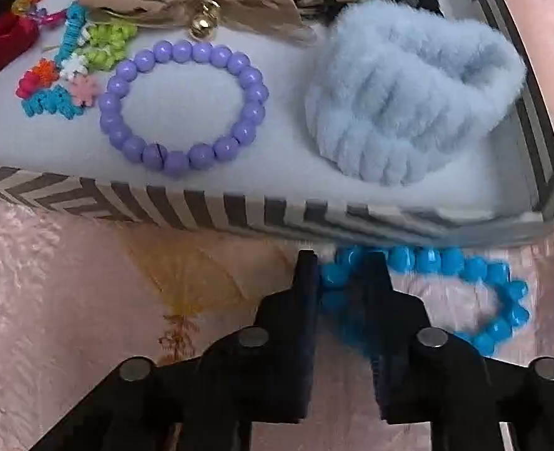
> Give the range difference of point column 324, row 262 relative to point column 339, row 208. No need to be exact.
3 cm.
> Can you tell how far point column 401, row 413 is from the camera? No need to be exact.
7 cm.
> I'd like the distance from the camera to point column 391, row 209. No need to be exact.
10 cm.
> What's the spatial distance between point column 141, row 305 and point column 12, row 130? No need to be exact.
10 cm.
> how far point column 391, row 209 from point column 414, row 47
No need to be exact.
6 cm.
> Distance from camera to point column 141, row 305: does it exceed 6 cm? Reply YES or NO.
YES.
